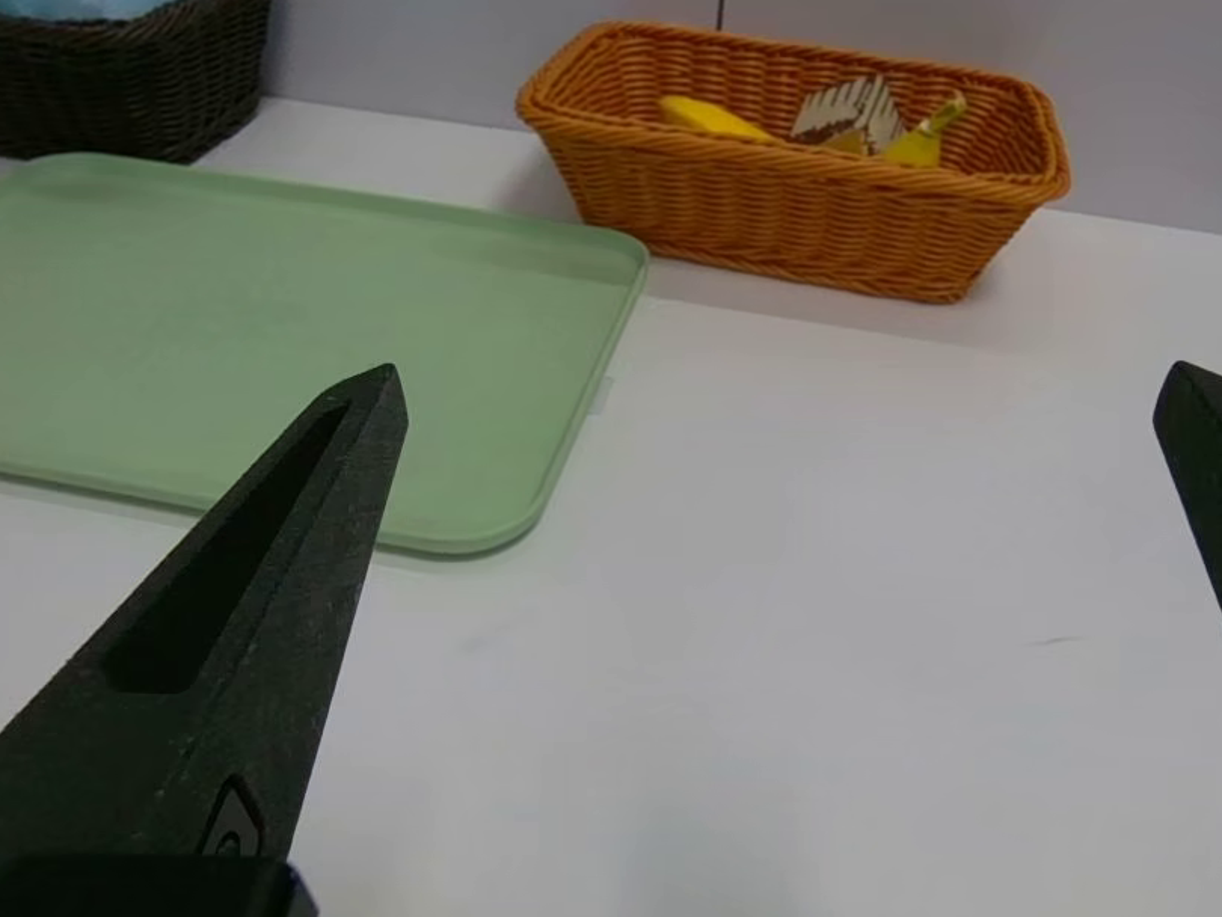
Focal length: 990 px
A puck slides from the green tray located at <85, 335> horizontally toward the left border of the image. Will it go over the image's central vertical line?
no
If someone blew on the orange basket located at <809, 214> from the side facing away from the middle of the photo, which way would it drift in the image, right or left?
left
